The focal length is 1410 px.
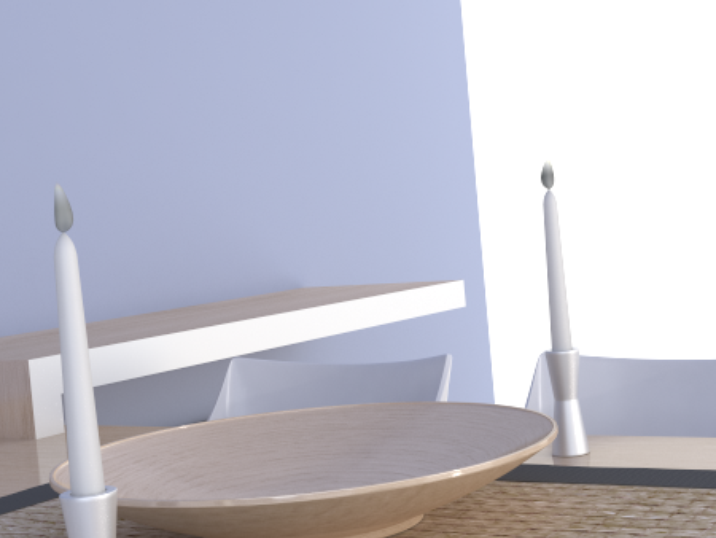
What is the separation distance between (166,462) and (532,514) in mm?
406

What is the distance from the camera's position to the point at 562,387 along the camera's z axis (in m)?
1.64

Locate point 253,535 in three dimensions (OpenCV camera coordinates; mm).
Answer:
(-91, 233, 1240)

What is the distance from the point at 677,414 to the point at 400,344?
1866mm

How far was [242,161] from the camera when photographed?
10.9ft

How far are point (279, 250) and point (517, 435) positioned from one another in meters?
2.04

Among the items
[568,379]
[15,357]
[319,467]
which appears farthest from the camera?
[15,357]

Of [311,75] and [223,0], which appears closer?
[223,0]

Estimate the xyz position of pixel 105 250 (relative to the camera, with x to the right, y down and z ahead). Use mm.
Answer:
(-522, -38, 2950)

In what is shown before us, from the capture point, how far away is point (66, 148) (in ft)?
9.43

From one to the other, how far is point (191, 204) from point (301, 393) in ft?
3.02

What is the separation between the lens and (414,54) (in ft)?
13.0

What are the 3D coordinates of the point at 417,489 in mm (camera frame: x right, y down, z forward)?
(50, 184, 1179)

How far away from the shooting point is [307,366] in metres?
2.37

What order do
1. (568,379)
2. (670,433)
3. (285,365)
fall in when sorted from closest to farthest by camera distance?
(568,379)
(670,433)
(285,365)

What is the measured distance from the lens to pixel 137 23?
3.06 metres

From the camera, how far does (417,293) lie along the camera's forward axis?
3065 mm

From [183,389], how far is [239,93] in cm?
71

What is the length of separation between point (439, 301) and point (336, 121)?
0.71 meters

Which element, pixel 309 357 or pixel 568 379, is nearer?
pixel 568 379

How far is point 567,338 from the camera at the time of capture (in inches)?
64.6

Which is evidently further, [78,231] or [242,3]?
[242,3]

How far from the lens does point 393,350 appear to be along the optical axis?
3.80m
